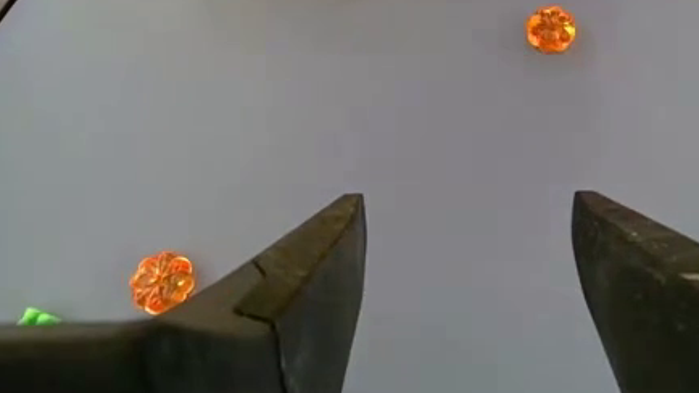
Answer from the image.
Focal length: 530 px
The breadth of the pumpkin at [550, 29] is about 0.9in.
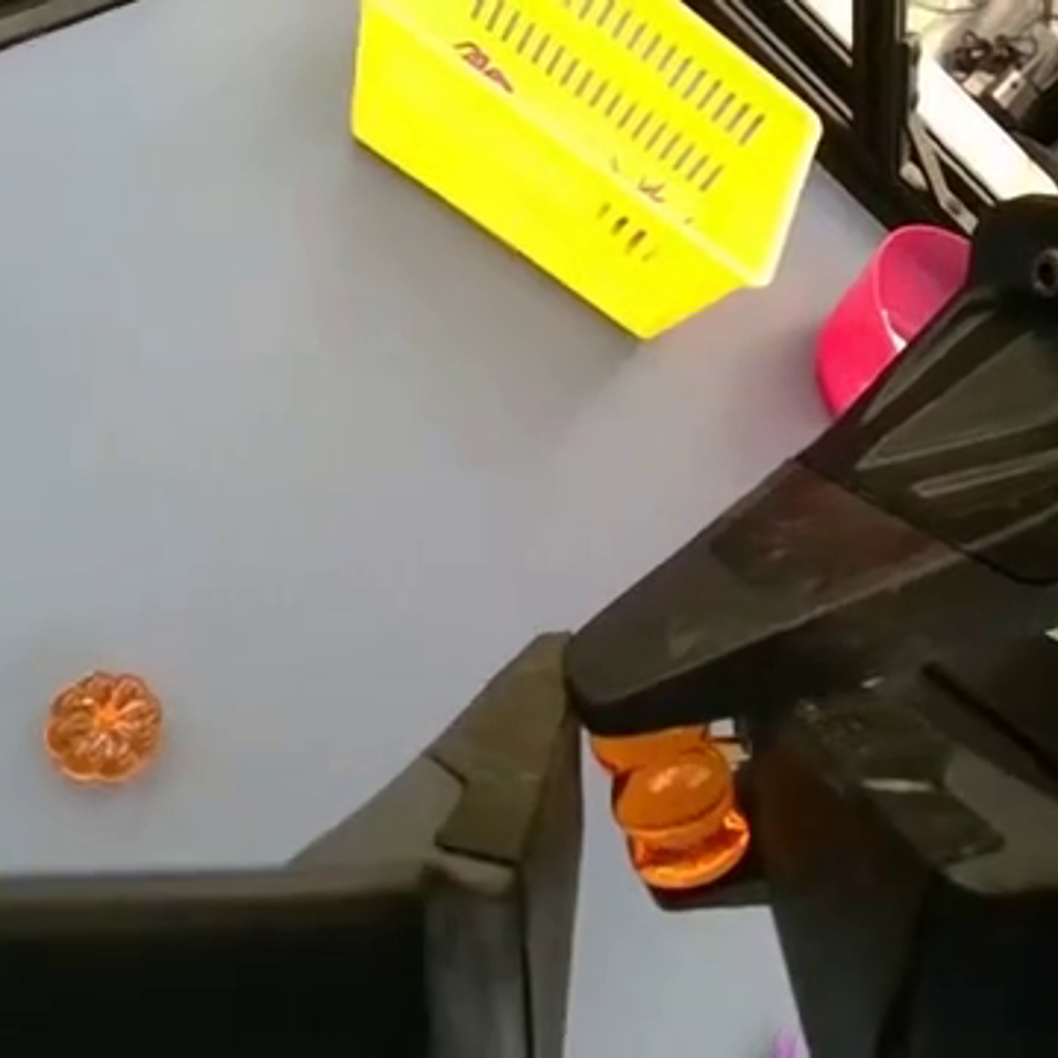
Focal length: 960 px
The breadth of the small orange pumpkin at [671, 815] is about 0.5in.
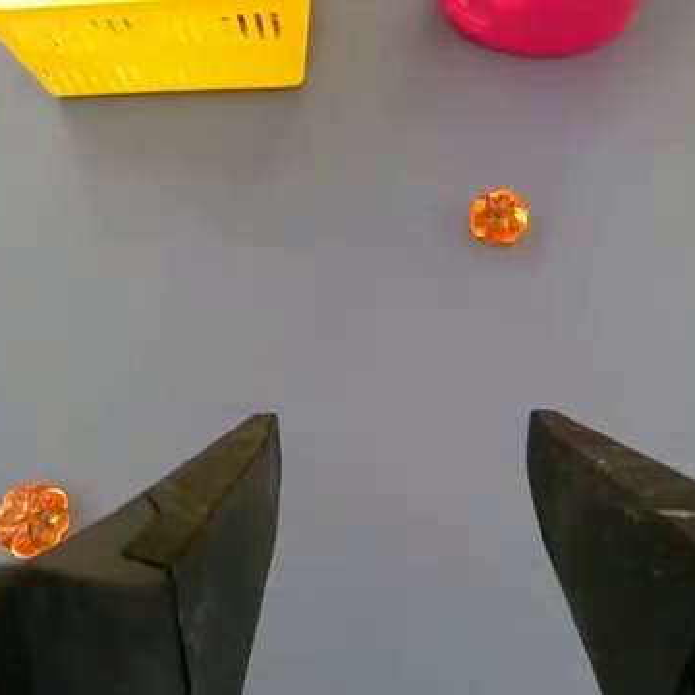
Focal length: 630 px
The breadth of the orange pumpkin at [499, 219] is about 0.9in.
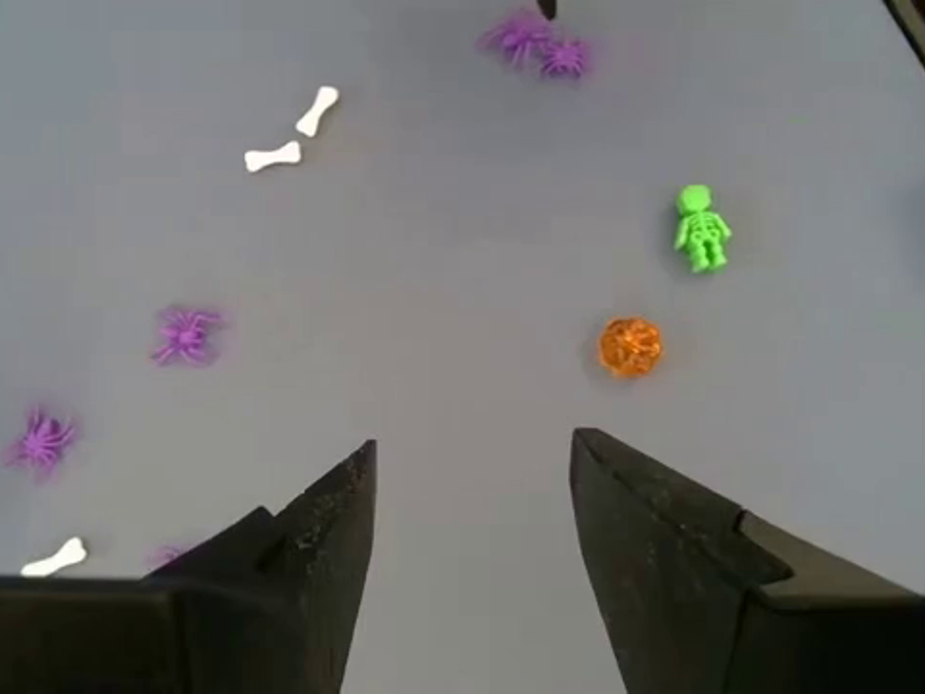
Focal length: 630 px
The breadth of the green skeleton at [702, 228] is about 0.8in.
